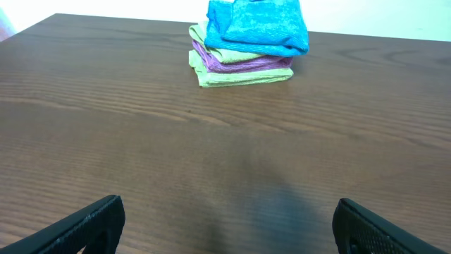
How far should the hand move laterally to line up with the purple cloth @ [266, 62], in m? Just about 0.062 m to the right.
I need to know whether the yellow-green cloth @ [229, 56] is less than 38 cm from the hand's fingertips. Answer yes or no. yes
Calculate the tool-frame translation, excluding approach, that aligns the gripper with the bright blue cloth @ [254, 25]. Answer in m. Shift 0.039 m to the right and 0.059 m up.
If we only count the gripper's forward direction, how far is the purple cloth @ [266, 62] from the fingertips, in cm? Roughly 29.6 cm ahead of the tips.
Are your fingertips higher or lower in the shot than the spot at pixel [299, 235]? The fingertips are higher in the shot.
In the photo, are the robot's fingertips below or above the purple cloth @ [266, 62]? In the photo, the robot's fingertips are below the purple cloth @ [266, 62].
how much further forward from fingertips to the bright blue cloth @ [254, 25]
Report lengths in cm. I'd say 28.6 cm.
